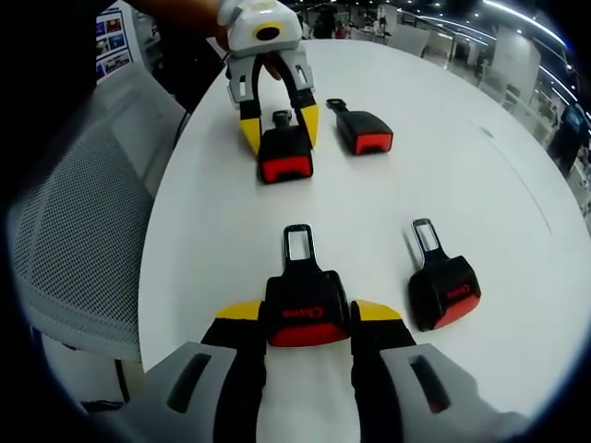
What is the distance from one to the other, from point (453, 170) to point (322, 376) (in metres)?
0.268

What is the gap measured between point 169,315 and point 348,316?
0.494ft

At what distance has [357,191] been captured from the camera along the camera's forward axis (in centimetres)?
18.3

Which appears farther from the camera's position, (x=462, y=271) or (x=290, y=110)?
(x=290, y=110)

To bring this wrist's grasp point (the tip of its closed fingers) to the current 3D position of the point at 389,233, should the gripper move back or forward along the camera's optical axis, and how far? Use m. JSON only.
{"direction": "forward", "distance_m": 0.031}

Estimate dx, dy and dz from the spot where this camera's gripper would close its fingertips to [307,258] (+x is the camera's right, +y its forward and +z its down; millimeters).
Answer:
(0, 19, -31)

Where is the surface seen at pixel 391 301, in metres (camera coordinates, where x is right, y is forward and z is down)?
(0.067, 0.125, 0.063)

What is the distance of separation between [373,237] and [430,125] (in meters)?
0.257

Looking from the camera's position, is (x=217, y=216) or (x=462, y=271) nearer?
(x=462, y=271)

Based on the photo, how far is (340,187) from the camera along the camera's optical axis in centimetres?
18.7

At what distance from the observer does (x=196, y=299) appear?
137 mm

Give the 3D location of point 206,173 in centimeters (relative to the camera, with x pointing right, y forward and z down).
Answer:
(-11.9, 22.1, -5.6)

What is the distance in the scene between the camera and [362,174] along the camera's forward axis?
19.5cm

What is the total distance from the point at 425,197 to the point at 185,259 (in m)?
0.246

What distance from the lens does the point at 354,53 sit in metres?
0.620

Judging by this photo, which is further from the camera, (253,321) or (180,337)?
(180,337)

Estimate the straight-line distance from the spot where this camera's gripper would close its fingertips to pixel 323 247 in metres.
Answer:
0.050

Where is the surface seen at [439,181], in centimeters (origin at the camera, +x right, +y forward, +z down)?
(16.1, 18.3, -4.2)

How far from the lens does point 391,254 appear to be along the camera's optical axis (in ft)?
0.478

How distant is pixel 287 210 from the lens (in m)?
0.178

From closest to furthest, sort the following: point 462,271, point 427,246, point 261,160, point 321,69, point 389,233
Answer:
point 462,271 < point 427,246 < point 389,233 < point 261,160 < point 321,69

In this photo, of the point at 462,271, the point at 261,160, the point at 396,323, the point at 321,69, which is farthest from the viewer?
the point at 321,69

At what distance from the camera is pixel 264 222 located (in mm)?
173

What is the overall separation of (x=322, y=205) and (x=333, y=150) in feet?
0.269

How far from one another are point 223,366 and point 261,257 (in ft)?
0.355

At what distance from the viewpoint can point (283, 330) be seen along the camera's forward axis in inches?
3.85

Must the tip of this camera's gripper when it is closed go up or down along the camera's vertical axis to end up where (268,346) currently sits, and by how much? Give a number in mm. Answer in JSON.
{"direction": "down", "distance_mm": 30}
